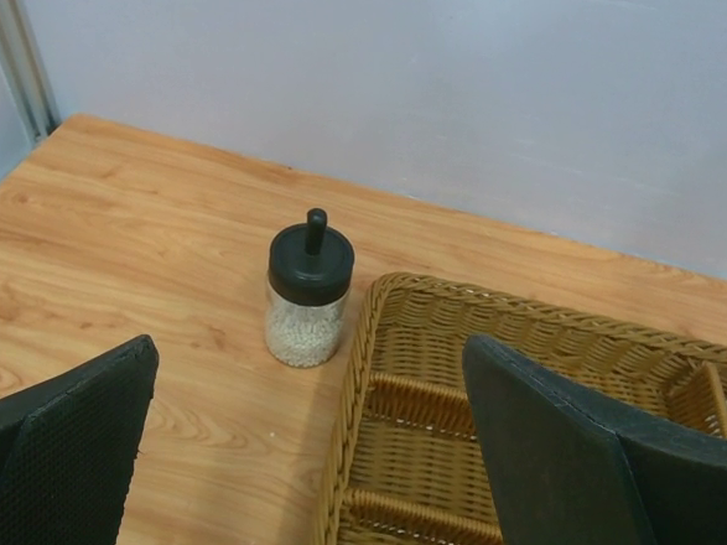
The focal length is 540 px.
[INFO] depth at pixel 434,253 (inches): 21.9
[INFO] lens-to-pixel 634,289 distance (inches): 22.2
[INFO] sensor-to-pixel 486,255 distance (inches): 22.2
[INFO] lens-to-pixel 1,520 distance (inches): 2.7
